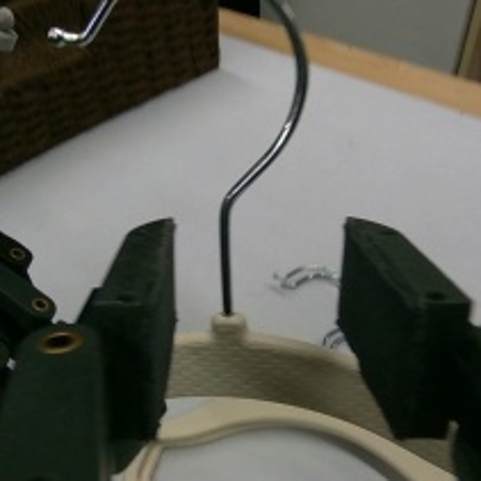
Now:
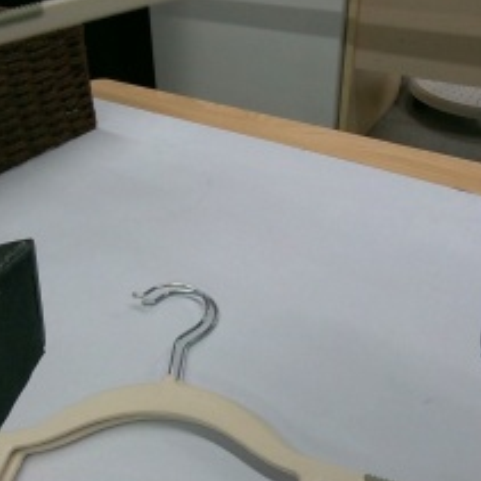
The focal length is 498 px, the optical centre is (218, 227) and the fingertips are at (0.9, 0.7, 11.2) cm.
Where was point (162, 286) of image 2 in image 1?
[306, 269]
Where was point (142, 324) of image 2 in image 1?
[282, 308]
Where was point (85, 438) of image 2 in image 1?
[224, 439]
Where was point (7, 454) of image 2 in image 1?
[149, 446]
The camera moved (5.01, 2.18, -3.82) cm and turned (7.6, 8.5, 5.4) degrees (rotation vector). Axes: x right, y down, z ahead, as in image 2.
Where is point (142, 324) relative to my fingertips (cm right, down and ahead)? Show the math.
Match in image 1: (282, 308)
Lens distortion: small
Without the rotation = (282, 308) rotated by (-7.6, -8.5, -5.4) degrees = (219, 374)
Parallax in x = 219 − 142 = 77 px
Pixels from centre = 219 − 218 = 1 px
Depth = (focal length × move right − pixels from centre × move ahead) ÷ parallax = (498 × 5.01 − 1 × (-3.82)) ÷ 77 = (2494.98 − (-3.82)) ÷ 77 = 2498.8 ÷ 77 = 32.5 cm
Right of the camera = (x − centre x) × depth ÷ focal length = (142 − 218) × 32.5 ÷ 498 = -5.0 cm
Down from the camera = (y − centre y) × depth ÷ focal length = (324 − 227) × 32.5 ÷ 498 = 6.3 cm
Offset = (right, down, depth) − fingertips = (-5.0, 6.3, 32.5) − (0.9, 0.7, 11.2) = (-5.9, 5.6, 21.3) cm
Between the fingers? no
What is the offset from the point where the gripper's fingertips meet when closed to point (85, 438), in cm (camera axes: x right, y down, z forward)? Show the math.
Match in image 1: (224, 439)
Lens distortion: small
Without the rotation = (224, 439) rotated by (-7.6, -8.5, -5.4) degrees = (172, 526)
Parallax in y = 526 − 438 = 88 px
Pixels from centre = 526 − 227 = 299 px
Depth = (focal length × move down − pixels from centre × move ahead) ÷ parallax = (498 × 2.18 − 299 × (-3.82)) ÷ 88 = (1085.64 − (-1142.18)) ÷ 88 = 2227.82 ÷ 88 = 25.3 cm
Right of the camera = (x − centre x) × depth ÷ focal length = (85 − 218) × 25.3 ÷ 498 = -6.8 cm
Down from the camera = (y − centre y) × depth ÷ focal length = (438 − 227) × 25.3 ÷ 498 = 10.7 cm
Offset = (right, down, depth) − fingertips = (-6.8, 10.7, 25.3) − (0.9, 0.7, 11.2) = (-7.7, 10.0, 14.1) cm
Between the fingers? no
